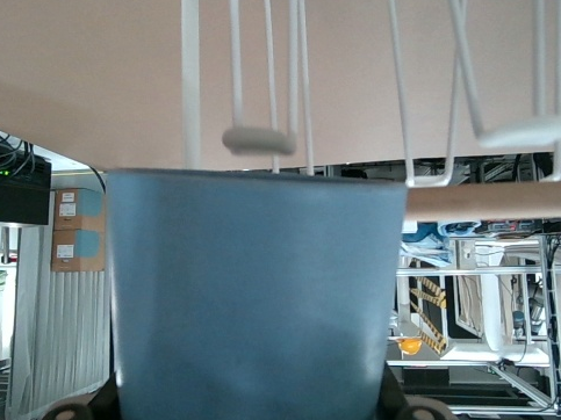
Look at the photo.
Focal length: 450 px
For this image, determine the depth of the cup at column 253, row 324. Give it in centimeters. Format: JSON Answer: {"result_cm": 9.0}
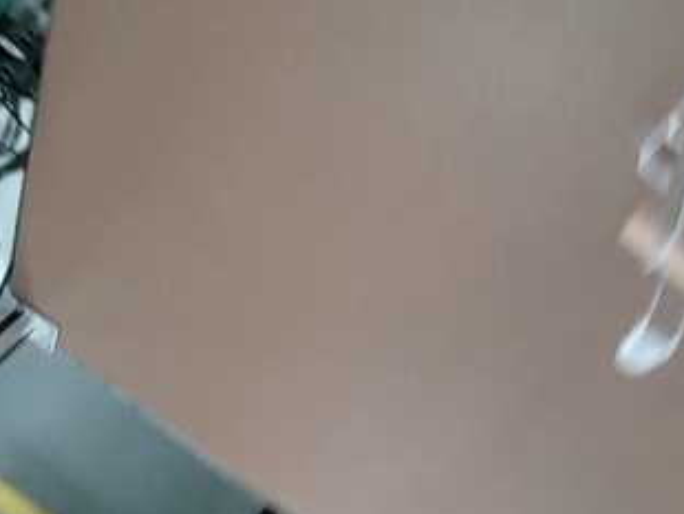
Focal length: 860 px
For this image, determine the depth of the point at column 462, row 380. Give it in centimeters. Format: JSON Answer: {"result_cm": 70.4}
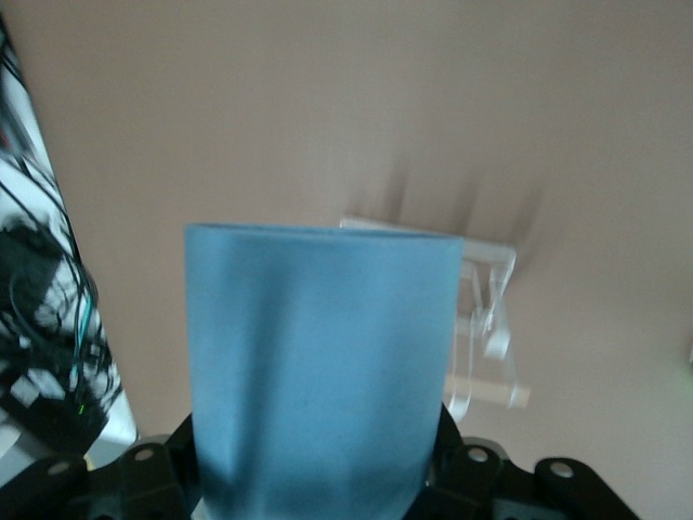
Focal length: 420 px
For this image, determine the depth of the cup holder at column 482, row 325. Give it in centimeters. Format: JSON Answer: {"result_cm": 61.7}
